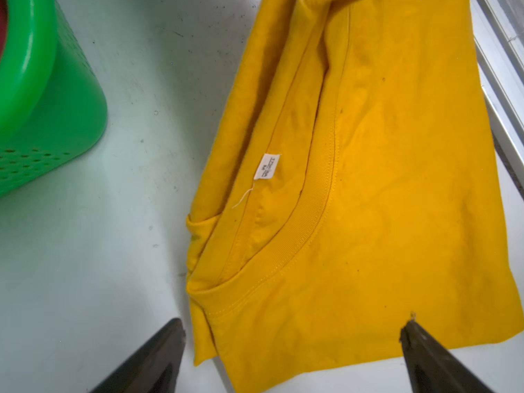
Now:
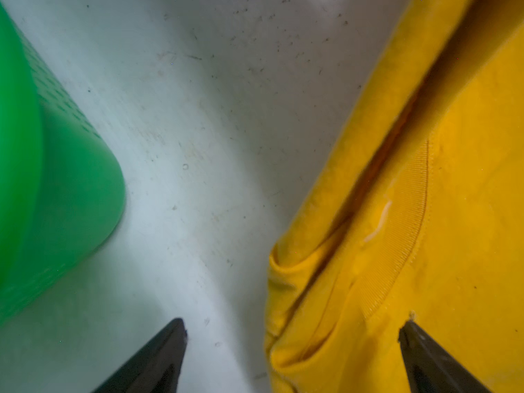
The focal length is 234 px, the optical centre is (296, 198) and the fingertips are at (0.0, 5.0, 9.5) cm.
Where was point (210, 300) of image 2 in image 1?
[156, 212]
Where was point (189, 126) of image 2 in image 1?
[164, 83]
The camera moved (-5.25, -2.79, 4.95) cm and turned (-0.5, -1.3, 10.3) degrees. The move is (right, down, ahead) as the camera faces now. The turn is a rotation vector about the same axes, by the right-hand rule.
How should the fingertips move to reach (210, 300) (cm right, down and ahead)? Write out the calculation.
Same point in image 1: (156, 212)
Lens distortion: small, but non-square pixels can throw off triangulation
Estimated depth ≈ 13.8 cm
Right of the camera ≈ -5.1 cm
Down from the camera ≈ 5.6 cm
Offset = (right, down, depth) − fingertips = (-5.1, 5.6, 13.8) − (0.0, 5.0, 9.5) = (-5.1, 0.6, 4.3) cm
Between the fingers? no
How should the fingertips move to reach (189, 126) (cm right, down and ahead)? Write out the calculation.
Same point in image 1: (164, 83)
Lens distortion: small
With the camera's turn undone = (164, 83) rotated by (0.5, 1.3, -10.3) degrees = (152, 107)
Parallax in x = 152 − 189 = -37 px
Pixels from centre = 152 − 296 = -144 px
Depth = (focal length × move right − pixels from centre × move ahead) ÷ parallax = (234 × (-5.25) − (-144) × 4.95) ÷ (-37) = (-1228.5 − (-712.8)) ÷ (-37) = -515.7 ÷ (-37) = 13.9 cm
Right of the camera ≈ -6.4 cm
Down from the camera ≈ -4.0 cm
Offset = (right, down, depth) − fingertips = (-6.4, -4.0, 13.9) − (0.0, 5.0, 9.5) = (-6.4, -9.0, 4.4) cm
Between the fingers? no
